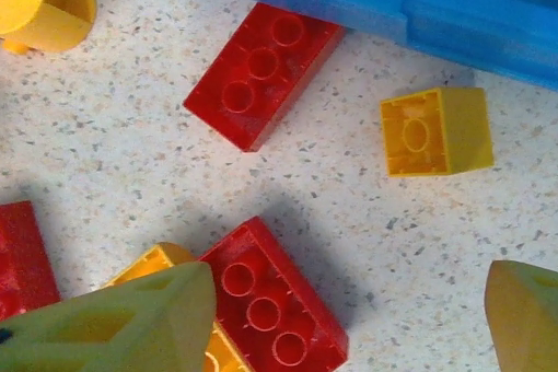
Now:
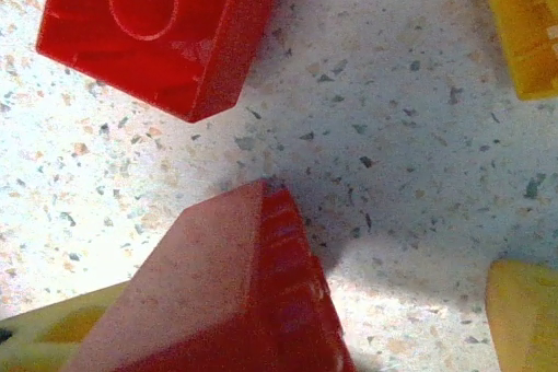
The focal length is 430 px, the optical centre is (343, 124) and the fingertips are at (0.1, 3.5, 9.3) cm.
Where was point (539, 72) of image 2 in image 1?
[396, 166]
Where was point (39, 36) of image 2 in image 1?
[186, 98]
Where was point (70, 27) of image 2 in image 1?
[201, 99]
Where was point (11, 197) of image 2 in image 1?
[107, 175]
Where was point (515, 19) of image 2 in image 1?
[391, 141]
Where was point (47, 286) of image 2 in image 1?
[107, 233]
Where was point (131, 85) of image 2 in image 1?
[221, 130]
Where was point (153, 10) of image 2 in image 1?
[240, 101]
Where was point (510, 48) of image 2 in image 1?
[388, 153]
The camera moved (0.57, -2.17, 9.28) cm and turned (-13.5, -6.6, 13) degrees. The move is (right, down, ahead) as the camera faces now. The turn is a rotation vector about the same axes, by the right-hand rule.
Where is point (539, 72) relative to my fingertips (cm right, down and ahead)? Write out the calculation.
Match in image 1: (396, 166)
Lens distortion: small
Without the rotation = (396, 166) rotated by (13.5, 6.6, -13) degrees = (444, 45)
Shift in x = 444 - 539 = -95 px
Pixels from centre = 444 - 343 = 101 px
Depth = (focal length * move right - pixels from centre * move ahead) / shift = (430 * 0.57 - 101 * 9.28) / (-95) = (245.1 - 937.28) / (-95) = -692.18 / (-95) = 7.3 cm
Right of the camera = (x - centre x) * depth / focal length = (539 - 343) * 7.3 / 430 = 3.3 cm
Down from the camera = (y - centre y) * depth / focal length = (72 - 124) * 7.3 / 430 = -0.9 cm
From the fingertips = (right, down, depth) - fingertips = (3.3, -0.9, 7.3) - (0.1, 3.5, 9.3) = (3.2, -4.4, -2.0) cm
Would closing now pinch that exact spot? no
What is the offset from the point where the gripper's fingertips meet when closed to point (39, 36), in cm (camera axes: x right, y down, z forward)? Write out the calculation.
Match in image 1: (186, 98)
Lens distortion: small
Without the rotation = (186, 98) rotated by (13.5, 6.6, -13) degrees = (223, 28)
Shift in x = 223 - 39 = 184 px
Pixels from centre = 223 - 343 = -120 px
Depth = (focal length * move right - pixels from centre * move ahead) / shift = (430 * 0.57 - (-120) * 9.28) / 184 = (245.1 - (-1113.6)) / 184 = 1358.7 / 184 = 7.4 cm
Right of the camera = (x - centre x) * depth / focal length = (39 - 343) * 7.4 / 430 = -5.2 cm
Down from the camera = (y - centre y) * depth / focal length = (36 - 124) * 7.4 / 430 = -1.5 cm
From the fingertips = (right, down, depth) - fingertips = (-5.2, -1.5, 7.4) - (0.1, 3.5, 9.3) = (-5.3, -5.0, -1.9) cm
Would closing now pinch that exact spot? no
